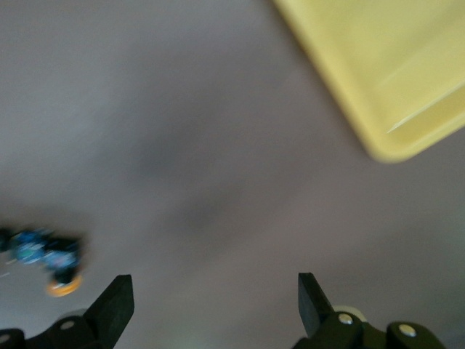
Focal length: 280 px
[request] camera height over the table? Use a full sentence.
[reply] The lens's height over the table is 284 millimetres.
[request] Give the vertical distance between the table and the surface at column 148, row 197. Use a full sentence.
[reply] Measured up from the table, the surface at column 148, row 197 is at 0 millimetres.
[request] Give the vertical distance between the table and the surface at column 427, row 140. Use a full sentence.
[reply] Measured up from the table, the surface at column 427, row 140 is at 20 millimetres.
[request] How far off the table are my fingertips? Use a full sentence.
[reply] The tool tip's height over the table is 176 millimetres.
